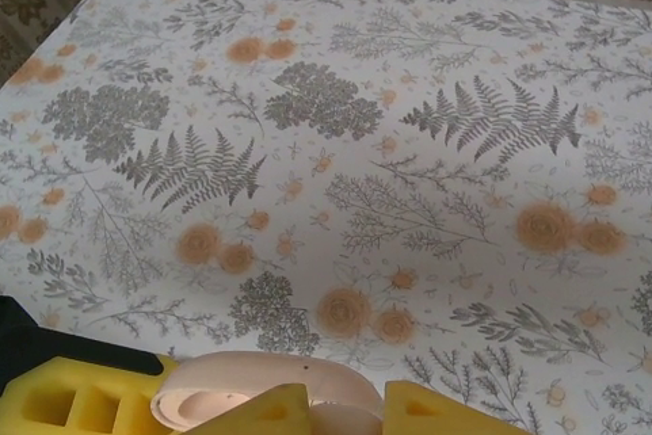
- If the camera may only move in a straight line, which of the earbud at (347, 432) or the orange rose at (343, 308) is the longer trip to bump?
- the orange rose
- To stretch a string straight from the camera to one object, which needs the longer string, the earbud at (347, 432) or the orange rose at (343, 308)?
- the orange rose
